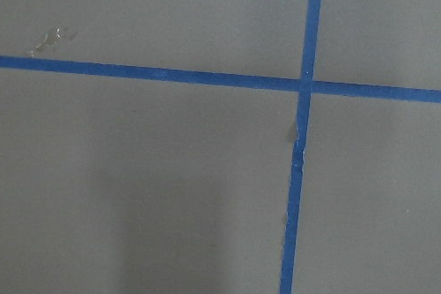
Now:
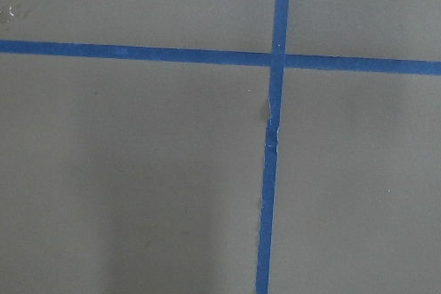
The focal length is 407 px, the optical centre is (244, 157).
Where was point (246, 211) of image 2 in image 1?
[271, 226]
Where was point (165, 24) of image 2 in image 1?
[201, 49]
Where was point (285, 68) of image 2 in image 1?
[313, 93]
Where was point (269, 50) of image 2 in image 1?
[298, 77]
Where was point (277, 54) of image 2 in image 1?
[305, 80]
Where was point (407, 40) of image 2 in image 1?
[427, 71]
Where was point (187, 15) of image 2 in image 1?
[222, 42]
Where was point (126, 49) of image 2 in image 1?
[164, 72]
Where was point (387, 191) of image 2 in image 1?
[406, 211]
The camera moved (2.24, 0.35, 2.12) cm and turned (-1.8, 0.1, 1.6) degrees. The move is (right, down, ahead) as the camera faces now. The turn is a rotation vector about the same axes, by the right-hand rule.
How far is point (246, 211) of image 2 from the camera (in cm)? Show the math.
Match in image 1: (271, 226)
Lens distortion: small
With the camera's turn undone = (271, 226) rotated by (1.8, -0.1, -1.6) degrees = (272, 212)
Parallax in x = 272 - 246 = 26 px
Pixels from centre = 272 - 244 = 28 px
Depth = (focal length × move right - pixels from centre × move ahead) / parallax = (407 × 2.24 - 28 × 2.12) / 26 = (911.68 - 59.36) / 26 = 852.32 / 26 = 32.8 cm
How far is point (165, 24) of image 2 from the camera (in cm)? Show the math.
Match in image 1: (201, 49)
Lens distortion: small
With the camera's turn undone = (201, 49) rotated by (1.8, -0.1, -1.6) degrees = (197, 36)
Parallax in x = 197 - 165 = 32 px
Pixels from centre = 197 - 244 = -47 px
Depth = (focal length × move right - pixels from centre × move ahead) / parallax = (407 × 2.24 - (-47) × 2.12) / 32 = (911.68 - (-99.64)) / 32 = 1011.32 / 32 = 31.6 cm
